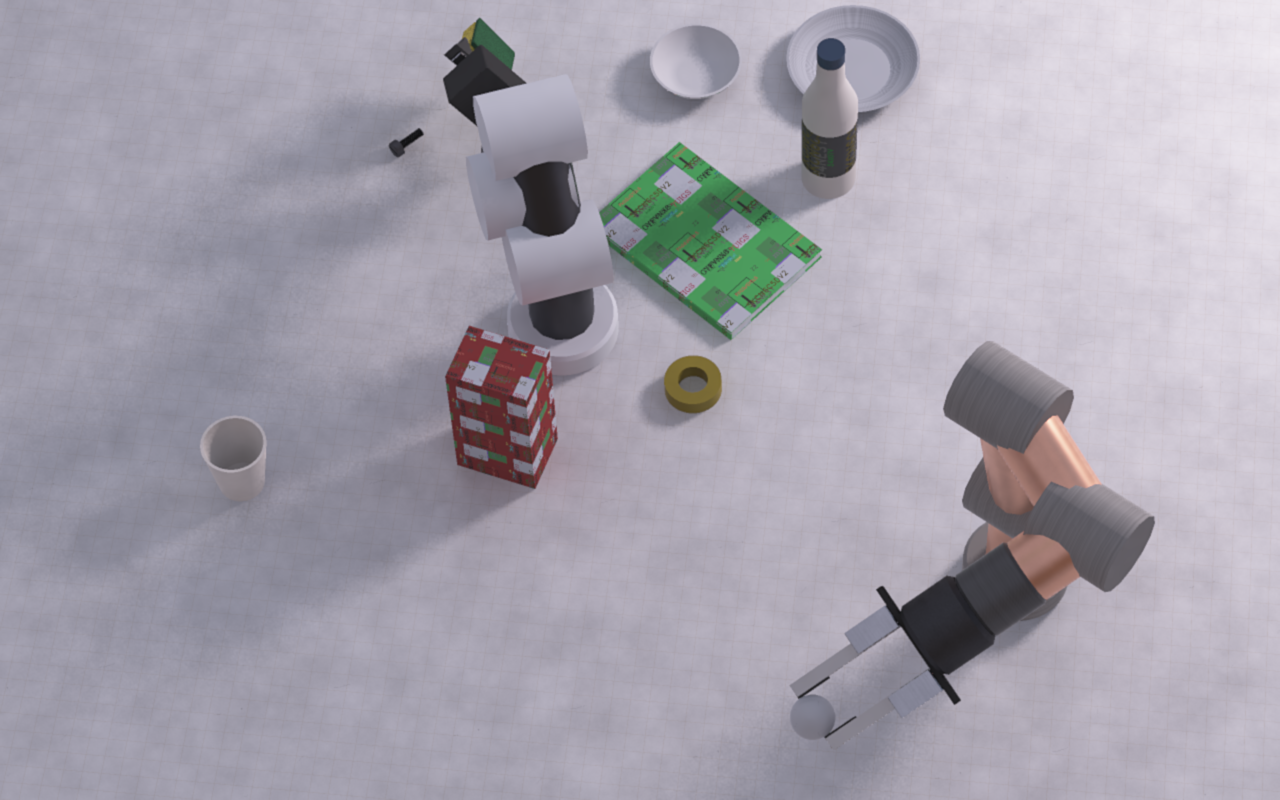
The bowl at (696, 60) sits 4.3 m from the camera.
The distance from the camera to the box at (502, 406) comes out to 3.9 m.
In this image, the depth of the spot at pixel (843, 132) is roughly 4.1 m.
